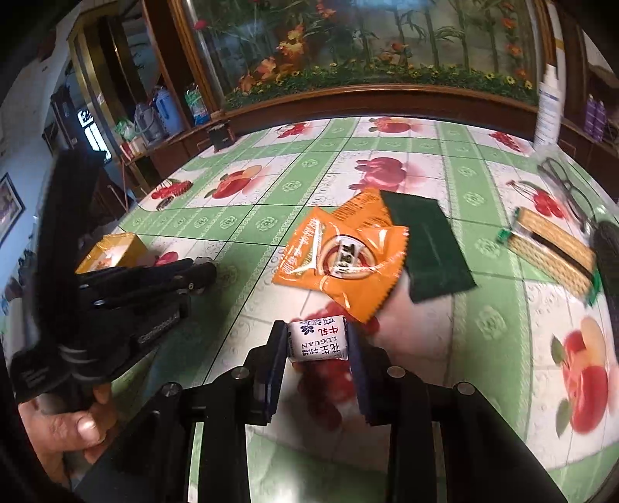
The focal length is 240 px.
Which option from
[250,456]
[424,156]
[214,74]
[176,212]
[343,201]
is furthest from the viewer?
[214,74]

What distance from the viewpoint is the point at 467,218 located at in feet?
0.58

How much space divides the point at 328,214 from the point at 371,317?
0.07m

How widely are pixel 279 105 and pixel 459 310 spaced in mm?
1224

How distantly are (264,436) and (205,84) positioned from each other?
1.54m

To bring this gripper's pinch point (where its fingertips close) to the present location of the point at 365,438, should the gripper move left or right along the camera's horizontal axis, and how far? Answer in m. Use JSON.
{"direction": "right", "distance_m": 0.024}

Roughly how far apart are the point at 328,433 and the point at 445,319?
0.10 m

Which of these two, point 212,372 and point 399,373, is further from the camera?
point 212,372

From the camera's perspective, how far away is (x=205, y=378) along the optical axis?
0.442ft

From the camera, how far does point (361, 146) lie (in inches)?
12.18

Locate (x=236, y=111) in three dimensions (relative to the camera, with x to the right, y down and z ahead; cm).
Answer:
(-44.0, -85.3, 105.9)

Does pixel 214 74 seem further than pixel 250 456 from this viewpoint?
Yes

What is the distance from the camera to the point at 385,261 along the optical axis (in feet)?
0.45

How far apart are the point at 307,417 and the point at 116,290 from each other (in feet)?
0.42

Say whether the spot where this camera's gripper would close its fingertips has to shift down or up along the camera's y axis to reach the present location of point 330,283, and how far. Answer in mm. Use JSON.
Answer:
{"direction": "up", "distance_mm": 26}

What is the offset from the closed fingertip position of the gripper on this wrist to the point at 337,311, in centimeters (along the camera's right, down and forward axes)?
(1.2, -0.8, 1.9)

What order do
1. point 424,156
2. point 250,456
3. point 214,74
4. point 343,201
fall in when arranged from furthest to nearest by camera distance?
point 214,74 > point 424,156 > point 343,201 > point 250,456

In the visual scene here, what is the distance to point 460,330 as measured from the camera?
0.12 meters

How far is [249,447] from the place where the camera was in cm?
10.1

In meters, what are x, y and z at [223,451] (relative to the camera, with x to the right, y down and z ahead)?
(-0.022, 0.044, 0.041)

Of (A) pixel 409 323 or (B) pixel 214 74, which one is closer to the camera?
(A) pixel 409 323

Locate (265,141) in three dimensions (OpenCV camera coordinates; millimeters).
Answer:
(-103, -254, 428)

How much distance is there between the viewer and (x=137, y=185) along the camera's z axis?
1686 mm

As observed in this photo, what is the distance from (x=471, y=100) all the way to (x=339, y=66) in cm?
62.5

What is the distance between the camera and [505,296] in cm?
12.4

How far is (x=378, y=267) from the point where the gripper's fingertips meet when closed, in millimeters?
51

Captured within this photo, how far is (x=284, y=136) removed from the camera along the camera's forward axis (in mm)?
415
